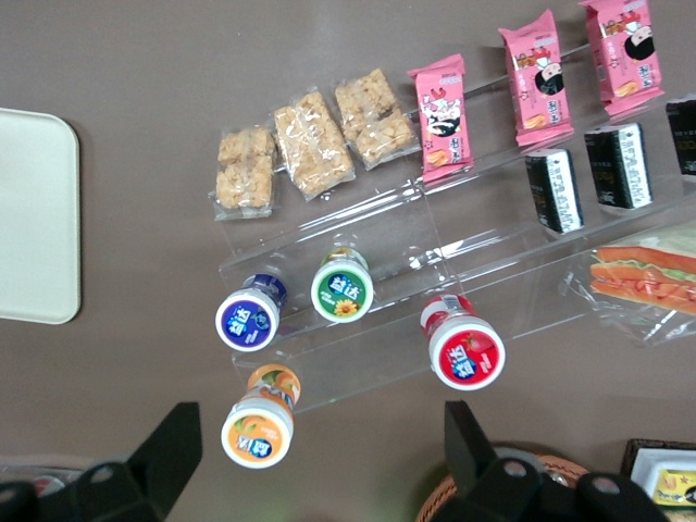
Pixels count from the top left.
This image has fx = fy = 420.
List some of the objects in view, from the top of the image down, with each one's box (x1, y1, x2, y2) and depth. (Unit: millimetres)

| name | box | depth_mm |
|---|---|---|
| pink snack packet | [580, 0, 663, 115] | 417 |
| pink snack packet | [499, 10, 573, 146] | 422 |
| clear plastic display rack | [220, 46, 696, 412] | 528 |
| pink snack packet | [408, 54, 473, 183] | 430 |
| packaged sandwich | [335, 69, 420, 171] | 458 |
| packaged sandwich | [274, 90, 356, 200] | 470 |
| white plastic tray | [0, 109, 80, 324] | 534 |
| packaged sandwich | [210, 126, 276, 221] | 474 |
| packaged sandwich | [589, 222, 696, 315] | 324 |
| orange lidded bottle | [221, 364, 301, 469] | 327 |

